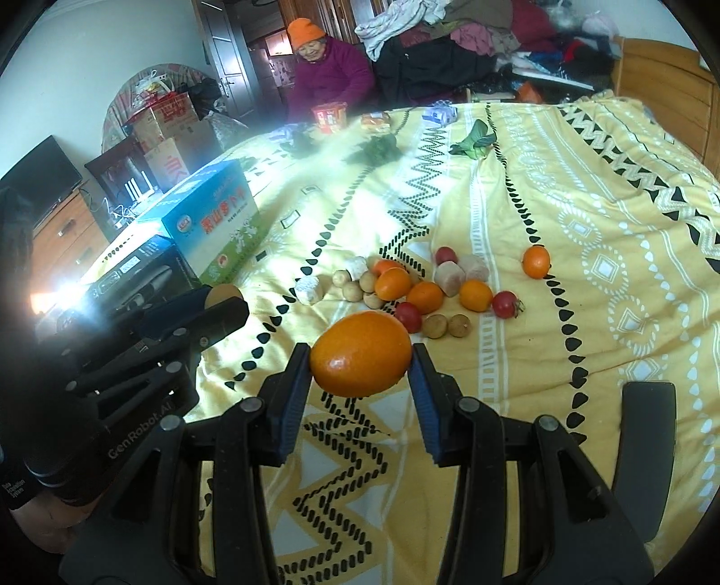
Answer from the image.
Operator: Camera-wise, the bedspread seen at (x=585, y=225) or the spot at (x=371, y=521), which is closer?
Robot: spot at (x=371, y=521)
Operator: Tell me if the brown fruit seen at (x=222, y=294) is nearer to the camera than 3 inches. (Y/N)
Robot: N
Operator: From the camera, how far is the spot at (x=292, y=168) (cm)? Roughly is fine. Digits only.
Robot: 69
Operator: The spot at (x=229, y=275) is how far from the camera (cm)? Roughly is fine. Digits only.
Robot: 39
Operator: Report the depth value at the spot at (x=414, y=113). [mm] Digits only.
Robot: 910
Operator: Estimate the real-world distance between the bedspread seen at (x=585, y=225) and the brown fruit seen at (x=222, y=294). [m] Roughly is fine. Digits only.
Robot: 0.47
